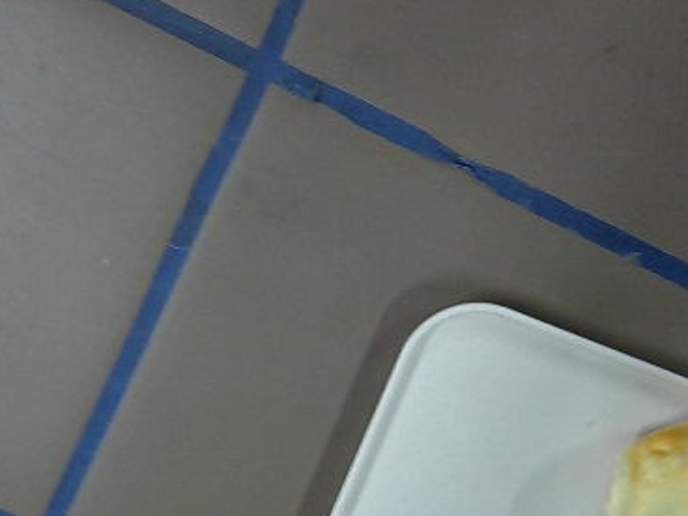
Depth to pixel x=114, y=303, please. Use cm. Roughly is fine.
38 cm.
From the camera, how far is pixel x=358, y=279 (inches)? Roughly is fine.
15 in.
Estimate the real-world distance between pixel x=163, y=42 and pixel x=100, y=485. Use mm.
197 mm.
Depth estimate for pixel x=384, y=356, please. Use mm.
379 mm.
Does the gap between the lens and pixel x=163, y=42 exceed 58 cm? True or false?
False.
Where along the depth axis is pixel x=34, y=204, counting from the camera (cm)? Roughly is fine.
37 cm.
